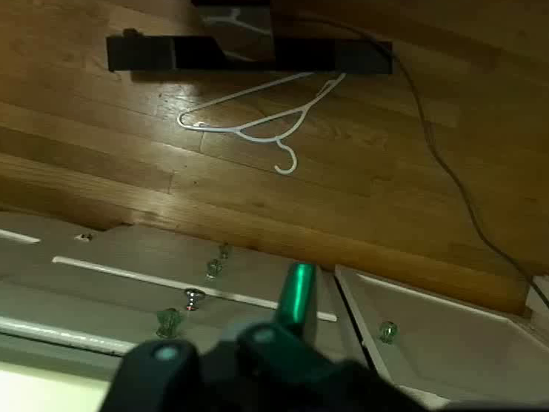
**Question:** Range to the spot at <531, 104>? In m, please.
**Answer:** 1.39 m

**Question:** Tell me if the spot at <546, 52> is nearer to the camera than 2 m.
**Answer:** yes

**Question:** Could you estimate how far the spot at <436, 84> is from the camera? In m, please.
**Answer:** 1.38 m

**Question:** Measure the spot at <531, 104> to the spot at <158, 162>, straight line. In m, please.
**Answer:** 0.98 m

